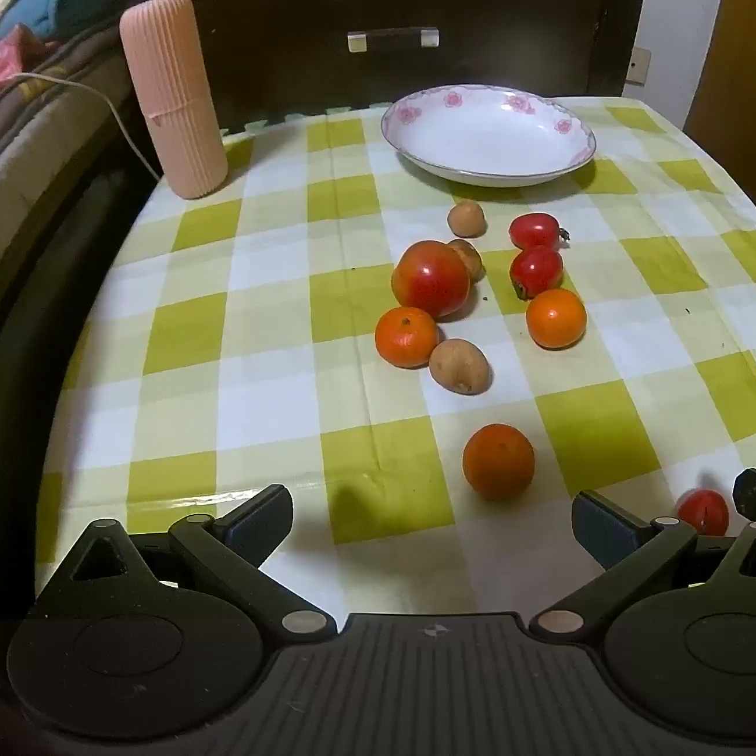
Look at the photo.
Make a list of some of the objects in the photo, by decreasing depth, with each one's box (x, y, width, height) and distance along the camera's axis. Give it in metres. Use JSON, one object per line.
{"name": "white floral plate", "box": [381, 85, 215, 102], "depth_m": 0.350}
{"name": "small brown potato", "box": [447, 200, 40, 38], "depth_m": 0.273}
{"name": "red cherry tomato", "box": [509, 213, 60, 36], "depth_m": 0.268}
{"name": "small brown potato", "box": [448, 238, 36, 44], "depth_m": 0.248}
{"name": "red cherry tomato", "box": [509, 247, 55, 53], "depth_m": 0.244}
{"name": "orange fruit", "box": [526, 288, 61, 61], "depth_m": 0.224}
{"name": "large red tomato", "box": [391, 241, 79, 77], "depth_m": 0.221}
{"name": "orange fruit", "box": [375, 307, 65, 61], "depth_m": 0.214}
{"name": "small brown potato", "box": [429, 338, 62, 57], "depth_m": 0.206}
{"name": "orange fruit", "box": [462, 424, 73, 77], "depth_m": 0.180}
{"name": "red cherry tomato", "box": [676, 489, 53, 47], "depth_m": 0.170}

